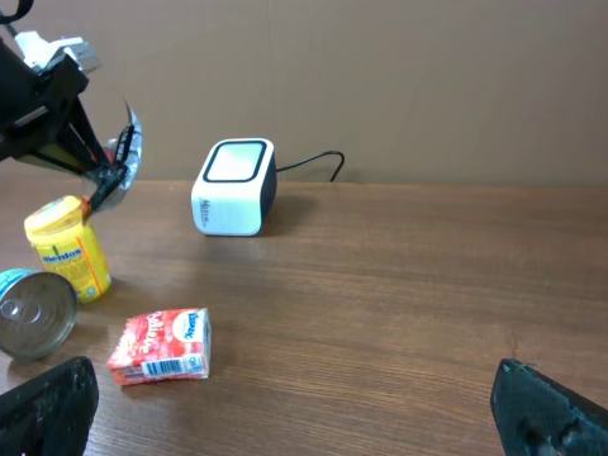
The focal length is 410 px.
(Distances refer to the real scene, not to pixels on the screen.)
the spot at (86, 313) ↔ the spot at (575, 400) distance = 42.6 centimeters
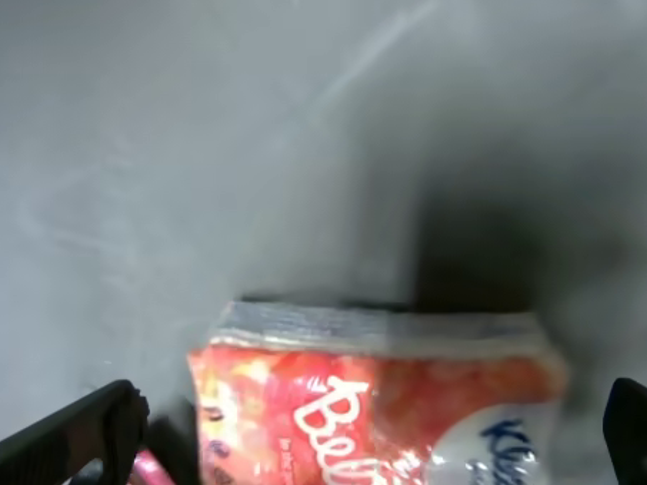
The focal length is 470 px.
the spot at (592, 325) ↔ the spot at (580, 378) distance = 1.4 centimeters
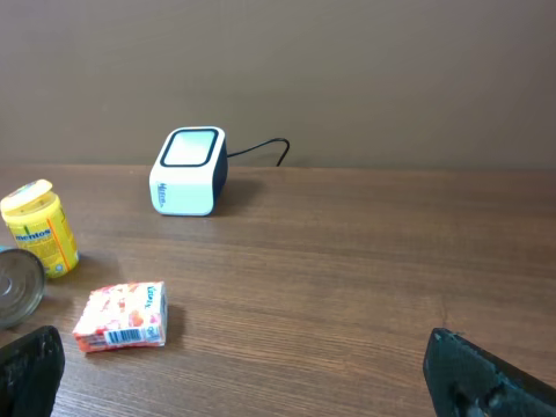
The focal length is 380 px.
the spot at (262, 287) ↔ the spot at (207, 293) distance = 5.4 centimeters
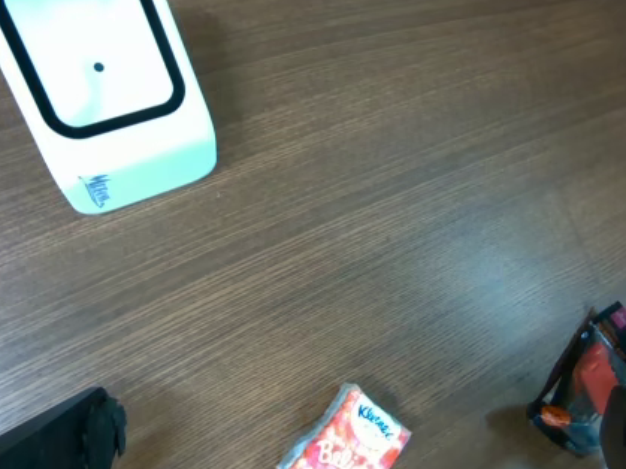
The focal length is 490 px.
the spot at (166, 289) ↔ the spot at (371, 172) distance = 16.8 centimeters
